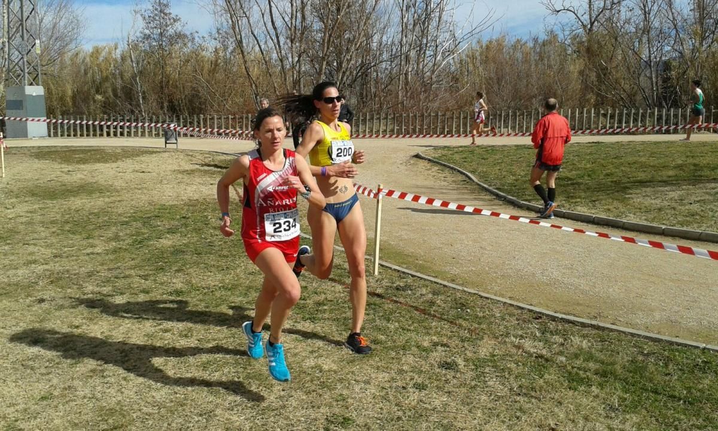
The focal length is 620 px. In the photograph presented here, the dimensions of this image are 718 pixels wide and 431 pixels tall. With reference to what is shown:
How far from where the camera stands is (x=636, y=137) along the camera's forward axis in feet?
79.9

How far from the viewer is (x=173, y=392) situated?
166 inches

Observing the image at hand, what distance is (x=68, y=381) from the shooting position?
4391mm

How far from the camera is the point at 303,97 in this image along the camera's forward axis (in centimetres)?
529

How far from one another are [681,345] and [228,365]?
3727 mm

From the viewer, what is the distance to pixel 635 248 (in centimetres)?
898

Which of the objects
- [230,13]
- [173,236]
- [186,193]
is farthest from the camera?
[230,13]

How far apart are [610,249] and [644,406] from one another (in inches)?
199

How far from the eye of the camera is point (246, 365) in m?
4.69

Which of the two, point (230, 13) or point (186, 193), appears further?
point (230, 13)

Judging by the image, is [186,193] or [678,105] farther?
[678,105]

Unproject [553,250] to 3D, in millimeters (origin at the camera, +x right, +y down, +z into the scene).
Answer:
(2737, 492, 8742)

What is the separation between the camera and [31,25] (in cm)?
2994

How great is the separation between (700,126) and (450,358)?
20.0m

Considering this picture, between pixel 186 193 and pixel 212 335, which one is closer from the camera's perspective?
pixel 212 335

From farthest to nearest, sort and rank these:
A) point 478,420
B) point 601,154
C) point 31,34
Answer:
point 31,34 > point 601,154 > point 478,420

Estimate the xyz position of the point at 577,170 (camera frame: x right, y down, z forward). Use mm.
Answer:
(5356, -1106, 15234)

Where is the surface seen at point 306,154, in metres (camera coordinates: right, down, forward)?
(-0.41, -0.48, 4.87)

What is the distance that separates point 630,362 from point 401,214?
6.84 metres

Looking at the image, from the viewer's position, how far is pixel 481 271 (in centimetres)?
763

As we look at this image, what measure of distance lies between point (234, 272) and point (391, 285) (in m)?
1.86

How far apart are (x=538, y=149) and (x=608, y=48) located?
28.5m

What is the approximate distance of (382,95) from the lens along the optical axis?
1369 inches
